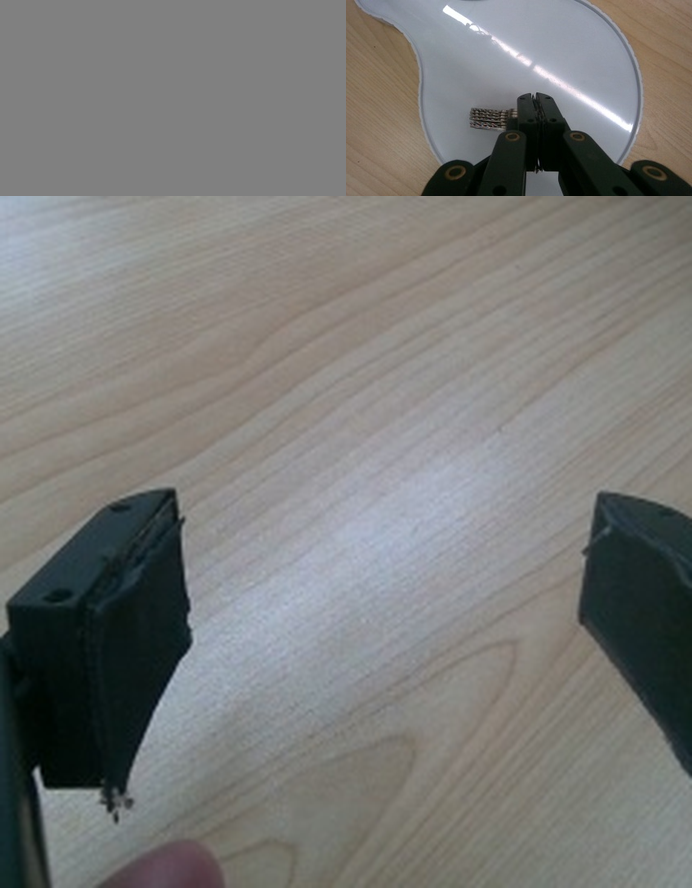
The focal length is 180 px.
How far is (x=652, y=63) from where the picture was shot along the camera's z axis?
14.0 centimetres

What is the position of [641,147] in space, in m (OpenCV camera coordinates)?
(0.098, 0.040, 0.141)

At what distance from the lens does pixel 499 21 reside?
140 mm

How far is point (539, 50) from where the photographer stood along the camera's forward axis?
138 mm

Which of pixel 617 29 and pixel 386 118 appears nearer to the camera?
pixel 617 29

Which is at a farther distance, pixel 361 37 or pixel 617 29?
pixel 361 37

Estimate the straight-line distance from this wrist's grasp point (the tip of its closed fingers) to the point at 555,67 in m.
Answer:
0.044

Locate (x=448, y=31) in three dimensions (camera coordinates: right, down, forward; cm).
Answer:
(-5.6, -5.3, 14.1)

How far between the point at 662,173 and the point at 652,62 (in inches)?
4.71

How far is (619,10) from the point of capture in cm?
14.1

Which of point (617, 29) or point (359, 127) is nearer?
point (617, 29)

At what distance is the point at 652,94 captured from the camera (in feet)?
0.461

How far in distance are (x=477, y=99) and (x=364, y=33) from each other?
0.117 metres

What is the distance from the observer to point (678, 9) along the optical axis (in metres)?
0.138

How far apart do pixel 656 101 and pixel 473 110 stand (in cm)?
14.5

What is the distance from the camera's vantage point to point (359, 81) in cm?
15.4

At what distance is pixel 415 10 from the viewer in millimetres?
141

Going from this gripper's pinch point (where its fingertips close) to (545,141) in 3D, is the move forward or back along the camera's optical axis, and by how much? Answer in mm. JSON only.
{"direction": "back", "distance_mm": 32}

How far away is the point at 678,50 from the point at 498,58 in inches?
5.58

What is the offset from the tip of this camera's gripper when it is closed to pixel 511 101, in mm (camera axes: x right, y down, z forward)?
(-14, -4, 28)

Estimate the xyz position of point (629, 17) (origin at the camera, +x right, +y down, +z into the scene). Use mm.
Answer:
(89, -64, 141)

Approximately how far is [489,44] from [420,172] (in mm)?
124

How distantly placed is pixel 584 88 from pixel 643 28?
0.224 ft

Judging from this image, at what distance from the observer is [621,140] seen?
0.133 metres

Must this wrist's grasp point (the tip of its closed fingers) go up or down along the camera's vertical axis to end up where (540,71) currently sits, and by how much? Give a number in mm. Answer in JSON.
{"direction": "up", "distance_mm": 27}
